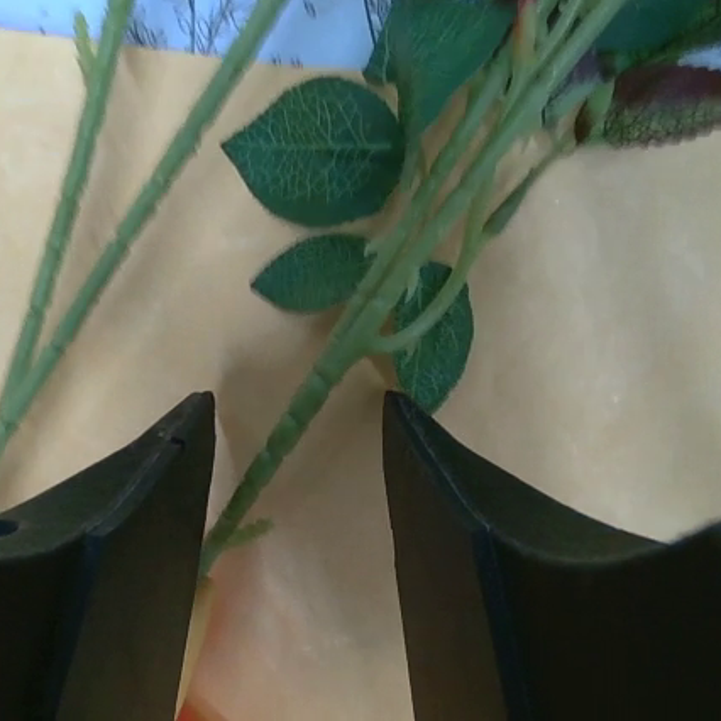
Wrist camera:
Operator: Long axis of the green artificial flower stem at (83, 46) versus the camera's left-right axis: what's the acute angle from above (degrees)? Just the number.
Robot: 73
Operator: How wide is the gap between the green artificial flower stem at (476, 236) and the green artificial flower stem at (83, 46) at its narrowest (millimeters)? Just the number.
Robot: 89
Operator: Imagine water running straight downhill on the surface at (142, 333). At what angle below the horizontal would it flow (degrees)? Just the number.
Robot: 0
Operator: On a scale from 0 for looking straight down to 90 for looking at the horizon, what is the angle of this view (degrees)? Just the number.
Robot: 13
